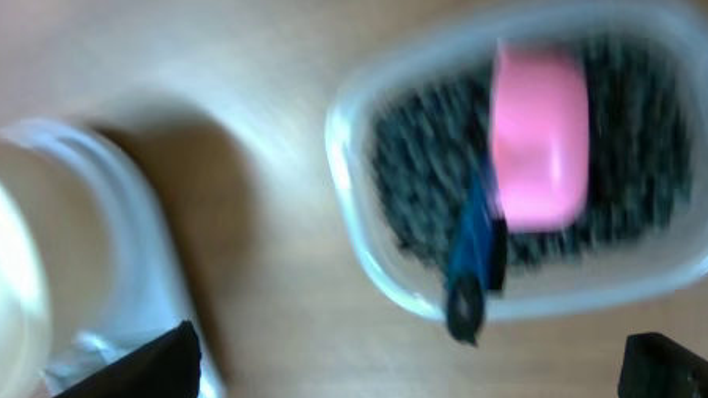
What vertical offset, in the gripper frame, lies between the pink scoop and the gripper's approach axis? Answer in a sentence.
Moving 4 mm up aligns it.
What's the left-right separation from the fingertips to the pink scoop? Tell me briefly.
45 mm to the right or so.
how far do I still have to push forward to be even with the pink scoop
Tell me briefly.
Roughly 107 mm.
